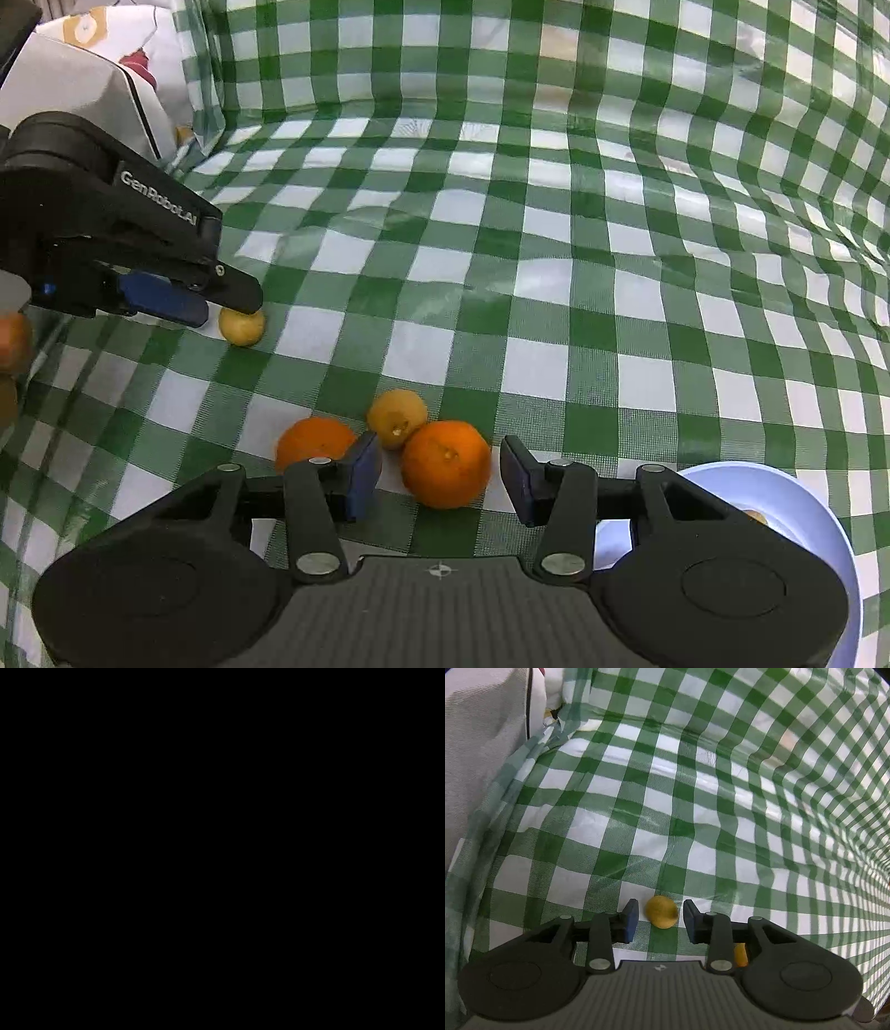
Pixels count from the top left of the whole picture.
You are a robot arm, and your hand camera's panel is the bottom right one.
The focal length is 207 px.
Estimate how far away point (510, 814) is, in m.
0.158
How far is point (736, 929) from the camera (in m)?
0.091
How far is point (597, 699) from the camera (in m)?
0.226
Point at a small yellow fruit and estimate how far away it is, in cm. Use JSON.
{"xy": [662, 910], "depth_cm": 16.7}
